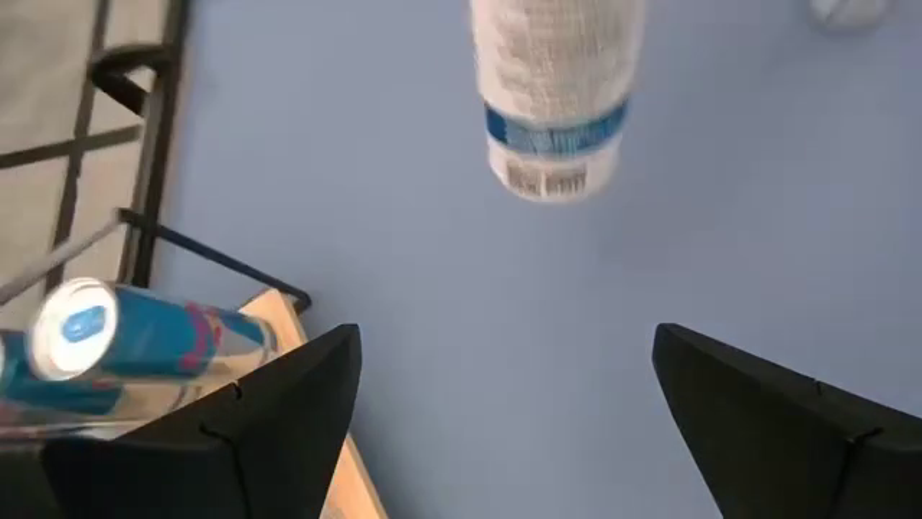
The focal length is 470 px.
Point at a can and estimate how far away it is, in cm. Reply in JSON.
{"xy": [113, 333], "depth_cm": 22.9}
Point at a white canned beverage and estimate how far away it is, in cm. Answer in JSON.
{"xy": [558, 45], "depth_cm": 15.2}
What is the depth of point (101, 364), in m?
0.229
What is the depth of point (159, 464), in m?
0.047
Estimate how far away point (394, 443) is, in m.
0.370
